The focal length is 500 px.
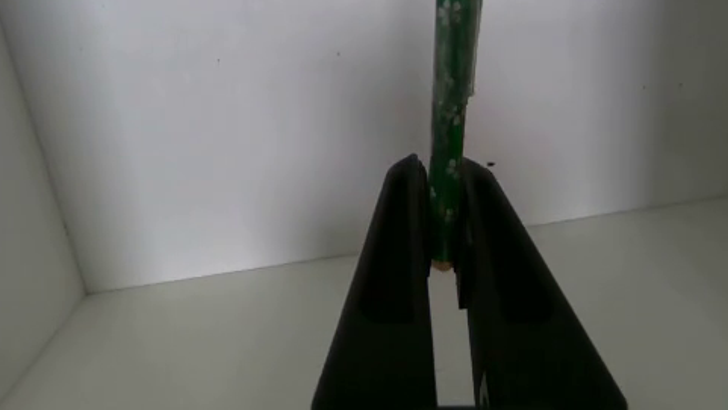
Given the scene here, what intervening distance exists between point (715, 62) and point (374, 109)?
15.1cm

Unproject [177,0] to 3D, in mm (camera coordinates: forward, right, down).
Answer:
(182, -68, -75)

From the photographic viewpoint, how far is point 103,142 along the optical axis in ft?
0.67

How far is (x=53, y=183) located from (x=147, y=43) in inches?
2.75

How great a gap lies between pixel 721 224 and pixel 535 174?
8.7 cm

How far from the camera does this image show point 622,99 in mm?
202

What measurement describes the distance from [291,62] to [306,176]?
4.6 centimetres

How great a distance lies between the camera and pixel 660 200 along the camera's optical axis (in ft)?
0.72

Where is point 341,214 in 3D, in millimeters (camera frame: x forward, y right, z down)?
(211, -9, 4)

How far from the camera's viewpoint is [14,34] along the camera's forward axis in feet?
0.61

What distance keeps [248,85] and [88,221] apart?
0.09 m

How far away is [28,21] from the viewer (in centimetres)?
18.5

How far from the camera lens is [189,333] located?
0.19m

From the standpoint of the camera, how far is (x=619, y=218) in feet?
0.72

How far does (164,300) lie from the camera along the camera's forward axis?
0.21m

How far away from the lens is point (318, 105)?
7.70 inches

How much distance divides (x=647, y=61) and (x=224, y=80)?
6.86 inches

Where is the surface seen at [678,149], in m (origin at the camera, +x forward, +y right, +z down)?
(0.212, 0.144, -0.025)
